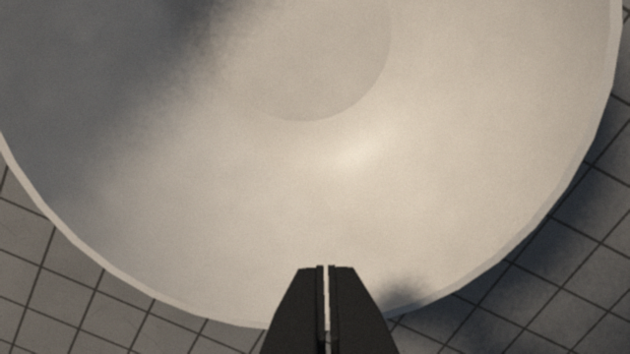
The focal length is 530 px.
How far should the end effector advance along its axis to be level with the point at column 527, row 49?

0.064 metres

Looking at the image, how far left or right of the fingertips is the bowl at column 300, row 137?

Left: 0.008 metres

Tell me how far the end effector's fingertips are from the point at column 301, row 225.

0.074 metres

